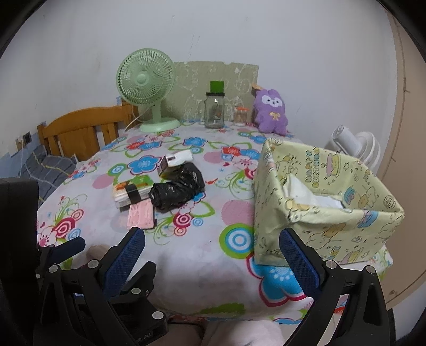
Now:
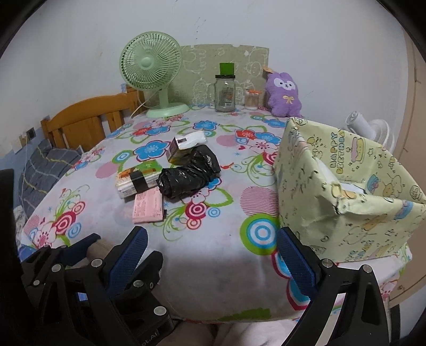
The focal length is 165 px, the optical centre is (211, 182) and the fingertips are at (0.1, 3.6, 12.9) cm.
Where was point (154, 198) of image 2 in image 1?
[146, 208]
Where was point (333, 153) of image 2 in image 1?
[308, 169]
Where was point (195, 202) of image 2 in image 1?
[181, 213]
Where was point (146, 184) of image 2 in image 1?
[139, 196]
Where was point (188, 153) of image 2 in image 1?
[177, 169]
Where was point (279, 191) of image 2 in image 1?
[255, 204]
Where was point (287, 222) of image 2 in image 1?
[258, 230]
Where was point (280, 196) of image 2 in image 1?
[256, 208]
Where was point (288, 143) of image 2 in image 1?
[262, 162]
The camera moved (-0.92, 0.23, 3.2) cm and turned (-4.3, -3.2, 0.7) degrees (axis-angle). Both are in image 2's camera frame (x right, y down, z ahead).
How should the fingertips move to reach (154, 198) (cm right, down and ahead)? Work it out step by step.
In image 1: (146, 208)
Lens distortion: small
Without the rotation = (146, 208) rotated by (4.3, 3.2, -0.7) degrees = (157, 196)
Shift in x = 157 − 154 = 3 px, too small to triangulate
Estimated depth ≈ 20.2 cm
Right of the camera ≈ -7.3 cm
Down from the camera ≈ 2.1 cm
From the fingertips = (right, down, depth) − fingertips = (-7.3, 2.1, 20.2) − (0.1, 3.6, 12.9) = (-7.4, -1.5, 7.3) cm
Is that point where the fingertips would close? no
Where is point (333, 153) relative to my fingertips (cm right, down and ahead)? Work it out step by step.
In image 1: (308, 169)
Lens distortion: too large to triangulate
Estimated depth ≈ 19.0 cm
Right of the camera ≈ 17.9 cm
Down from the camera ≈ -4.3 cm
From the fingertips = (right, down, depth) − fingertips = (17.9, -4.3, 19.0) − (0.1, 3.6, 12.9) = (17.8, -7.9, 6.1) cm
Is that point where the fingertips would close? no
